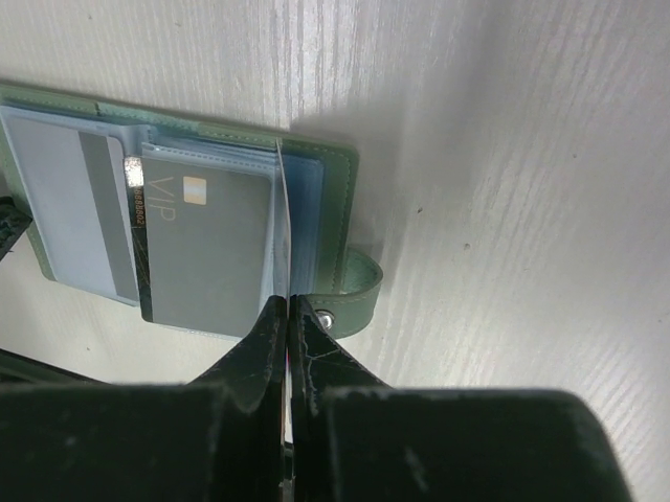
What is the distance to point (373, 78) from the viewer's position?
0.455 feet

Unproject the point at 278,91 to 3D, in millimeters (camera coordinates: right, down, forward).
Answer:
(-19, -53, 148)

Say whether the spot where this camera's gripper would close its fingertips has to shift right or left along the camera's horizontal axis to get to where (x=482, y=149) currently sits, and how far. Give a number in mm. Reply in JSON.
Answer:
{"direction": "right", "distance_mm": 60}

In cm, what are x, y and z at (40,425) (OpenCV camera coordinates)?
(-2.1, 1.2, 3.0)

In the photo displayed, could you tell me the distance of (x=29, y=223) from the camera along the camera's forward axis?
0.21 m

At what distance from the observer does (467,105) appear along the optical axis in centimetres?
13.7

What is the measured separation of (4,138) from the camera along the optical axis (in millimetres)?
189

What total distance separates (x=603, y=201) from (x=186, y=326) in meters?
0.17

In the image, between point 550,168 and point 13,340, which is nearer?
point 550,168

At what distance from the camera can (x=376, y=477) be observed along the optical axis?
3.0 cm

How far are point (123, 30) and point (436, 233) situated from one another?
129 millimetres

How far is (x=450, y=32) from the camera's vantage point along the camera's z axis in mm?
127

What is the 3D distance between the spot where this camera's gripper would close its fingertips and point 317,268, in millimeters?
35

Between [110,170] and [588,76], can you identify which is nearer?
[588,76]

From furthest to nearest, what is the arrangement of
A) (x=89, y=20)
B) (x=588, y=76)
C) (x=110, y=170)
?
(x=110, y=170), (x=89, y=20), (x=588, y=76)

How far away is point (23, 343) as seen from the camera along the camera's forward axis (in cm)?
29.5

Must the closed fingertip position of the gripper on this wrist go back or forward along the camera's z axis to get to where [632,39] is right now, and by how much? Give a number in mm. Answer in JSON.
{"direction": "back", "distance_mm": 30}

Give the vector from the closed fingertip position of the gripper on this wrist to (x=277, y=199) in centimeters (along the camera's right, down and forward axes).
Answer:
(-0.5, -3.6, 1.3)

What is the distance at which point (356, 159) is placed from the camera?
0.507 feet

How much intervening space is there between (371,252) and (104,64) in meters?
0.12

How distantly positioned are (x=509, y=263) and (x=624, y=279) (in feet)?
0.12

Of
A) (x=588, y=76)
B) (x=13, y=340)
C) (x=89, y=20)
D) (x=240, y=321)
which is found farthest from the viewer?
(x=13, y=340)

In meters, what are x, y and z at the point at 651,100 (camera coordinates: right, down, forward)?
(0.082, -0.039, 0.125)

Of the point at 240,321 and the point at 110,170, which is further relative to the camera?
the point at 240,321

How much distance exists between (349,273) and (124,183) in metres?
0.10

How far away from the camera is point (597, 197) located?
14.3 cm

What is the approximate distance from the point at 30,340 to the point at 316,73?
276 millimetres
